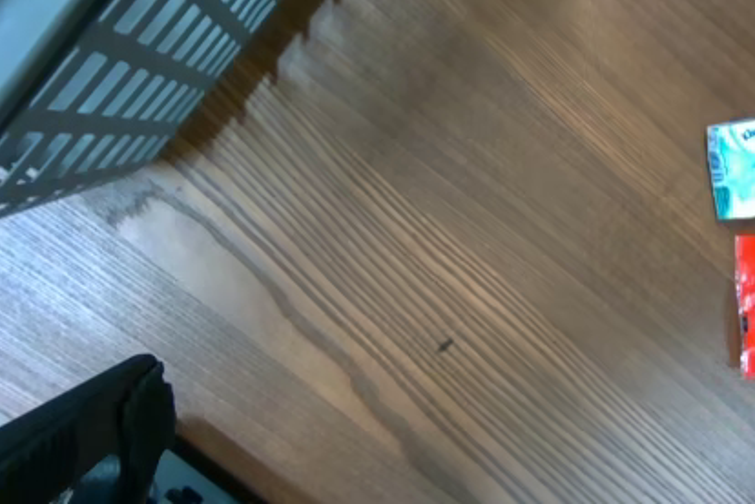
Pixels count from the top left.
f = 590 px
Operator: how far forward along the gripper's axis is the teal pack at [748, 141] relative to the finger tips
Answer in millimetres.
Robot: around 335 millimetres
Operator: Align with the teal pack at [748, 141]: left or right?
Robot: right
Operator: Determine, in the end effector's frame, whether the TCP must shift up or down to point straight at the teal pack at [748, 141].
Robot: down
